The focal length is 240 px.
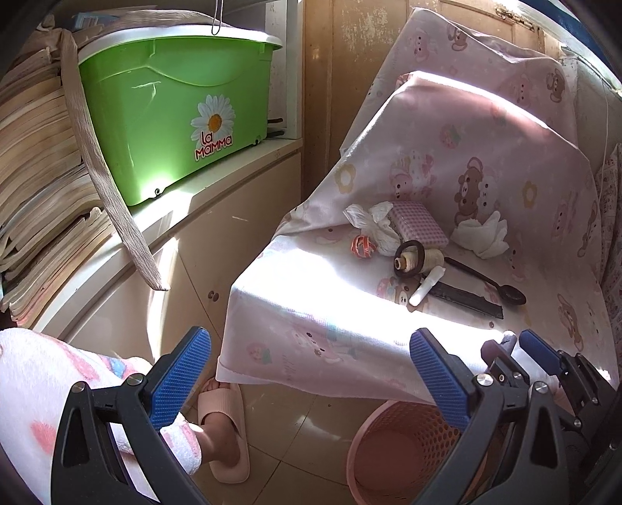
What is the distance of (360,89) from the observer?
0.57 meters

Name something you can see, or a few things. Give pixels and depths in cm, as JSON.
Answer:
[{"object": "seat", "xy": [311, 295], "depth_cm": 21.1}, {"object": "green tub", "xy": [175, 113], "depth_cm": 27.1}]

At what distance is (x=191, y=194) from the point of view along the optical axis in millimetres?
329

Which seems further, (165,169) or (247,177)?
(247,177)

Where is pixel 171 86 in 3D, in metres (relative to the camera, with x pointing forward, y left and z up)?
(0.235, 0.201, 0.251)

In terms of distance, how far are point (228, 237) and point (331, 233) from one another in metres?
0.24

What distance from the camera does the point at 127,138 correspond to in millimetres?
223

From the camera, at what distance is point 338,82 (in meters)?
0.57

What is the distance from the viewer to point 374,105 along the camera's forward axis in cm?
32.8

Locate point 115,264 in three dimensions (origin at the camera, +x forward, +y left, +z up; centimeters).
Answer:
(22.5, 24.1, -0.7)

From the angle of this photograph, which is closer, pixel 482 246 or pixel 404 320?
pixel 404 320

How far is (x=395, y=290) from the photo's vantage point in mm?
216

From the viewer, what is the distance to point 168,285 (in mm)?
310

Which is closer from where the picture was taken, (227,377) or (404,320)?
(404,320)

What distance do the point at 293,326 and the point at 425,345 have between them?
0.437 feet

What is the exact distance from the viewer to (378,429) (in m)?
0.42

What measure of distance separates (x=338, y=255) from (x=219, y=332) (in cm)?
37.7

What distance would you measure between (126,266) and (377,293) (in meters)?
0.30
